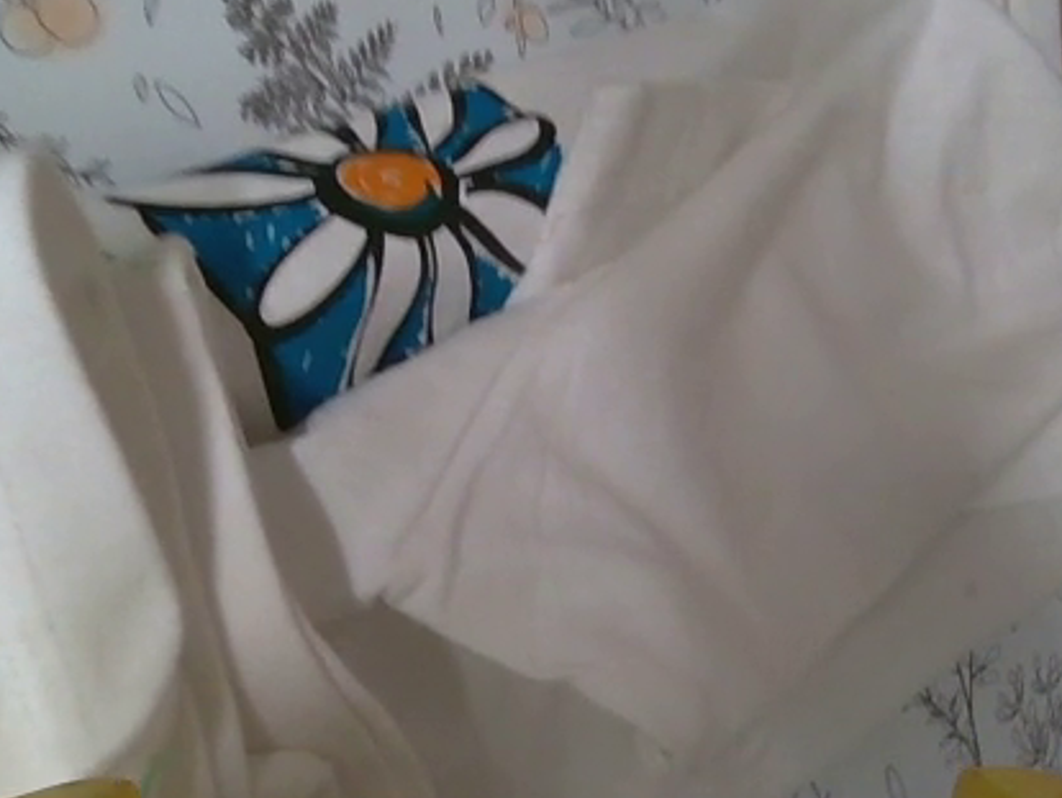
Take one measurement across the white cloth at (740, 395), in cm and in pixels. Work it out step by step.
Real span ≈ 15.6 cm
Edges: (553, 59), (907, 693)
Span in pixels = √((907 − 553)² + (693 − 59)²) = 726 px
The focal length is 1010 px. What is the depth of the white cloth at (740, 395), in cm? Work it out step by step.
Depth = focal length × real span ÷ span in pixels = 1010 × 15.6 ÷ 726 = 21.7 cm
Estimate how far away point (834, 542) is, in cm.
19.5
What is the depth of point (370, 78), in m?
0.192
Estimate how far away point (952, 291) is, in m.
0.233
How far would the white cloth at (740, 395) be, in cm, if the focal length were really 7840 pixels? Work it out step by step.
Depth = focal length × real span ÷ span in pixels = 7840 × 15.6 ÷ 726 = 168.5 cm
